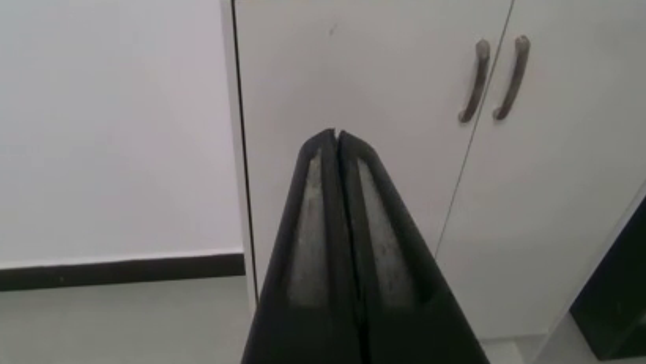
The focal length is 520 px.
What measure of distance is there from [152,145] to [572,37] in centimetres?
71.2

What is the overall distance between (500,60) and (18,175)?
34.50 inches

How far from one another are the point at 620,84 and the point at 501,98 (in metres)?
0.14

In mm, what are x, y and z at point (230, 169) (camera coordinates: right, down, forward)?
(-185, -25, 1017)

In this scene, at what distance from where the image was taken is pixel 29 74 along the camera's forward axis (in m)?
0.81

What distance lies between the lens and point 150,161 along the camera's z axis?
3.191 ft

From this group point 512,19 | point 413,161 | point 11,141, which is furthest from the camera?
point 11,141

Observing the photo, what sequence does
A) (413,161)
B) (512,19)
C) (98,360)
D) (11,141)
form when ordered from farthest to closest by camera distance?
1. (98,360)
2. (11,141)
3. (413,161)
4. (512,19)

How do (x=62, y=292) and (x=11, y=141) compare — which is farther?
(x=62, y=292)

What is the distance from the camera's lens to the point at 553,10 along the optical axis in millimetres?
518

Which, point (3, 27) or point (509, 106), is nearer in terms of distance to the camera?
point (509, 106)

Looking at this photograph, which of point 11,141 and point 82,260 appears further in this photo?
point 82,260

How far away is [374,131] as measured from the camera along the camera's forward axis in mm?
589

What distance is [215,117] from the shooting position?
3.028ft

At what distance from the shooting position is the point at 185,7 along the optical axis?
2.532 ft

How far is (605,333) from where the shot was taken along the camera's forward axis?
1.10m

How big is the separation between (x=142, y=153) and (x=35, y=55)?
25.1 centimetres

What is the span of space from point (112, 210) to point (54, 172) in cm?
14.2

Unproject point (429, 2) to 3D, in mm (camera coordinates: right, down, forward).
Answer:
(99, -169, 487)

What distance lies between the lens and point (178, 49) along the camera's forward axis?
32.29 inches

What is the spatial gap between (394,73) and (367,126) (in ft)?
0.23

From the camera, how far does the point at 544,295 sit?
92.4 cm

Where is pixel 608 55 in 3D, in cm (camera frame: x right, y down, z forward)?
(30.9, -13.7, 57.1)
